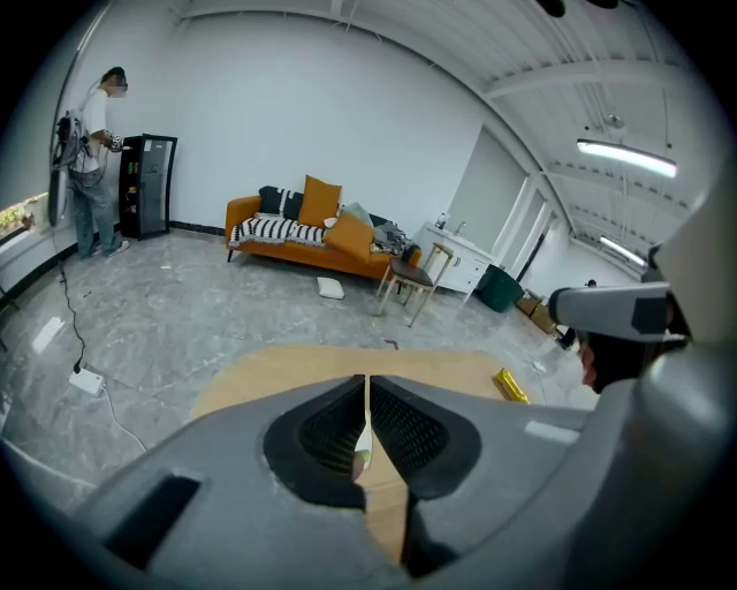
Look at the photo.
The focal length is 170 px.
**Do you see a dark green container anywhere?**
Yes.

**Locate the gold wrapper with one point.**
(507, 384)

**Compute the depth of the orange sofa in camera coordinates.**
135 centimeters.

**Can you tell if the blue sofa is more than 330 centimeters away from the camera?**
Blue sofa not found.

